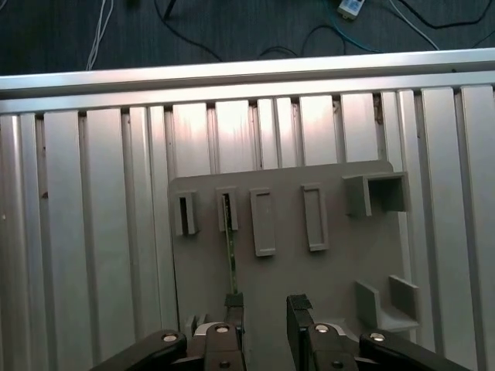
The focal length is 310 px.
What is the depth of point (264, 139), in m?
0.287
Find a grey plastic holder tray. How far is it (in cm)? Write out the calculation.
Location: (315, 228)
Edges: (176, 279), (401, 258)
Size in pixels = √((401 - 176)² + (279 - 258)²) = 226 px
Real size ≈ 20.6 cm
Depth = focal length · real size / size in pixels = 310 · 20.6 / 226 = 28.3 cm
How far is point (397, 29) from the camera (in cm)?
116.9
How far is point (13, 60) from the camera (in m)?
1.122
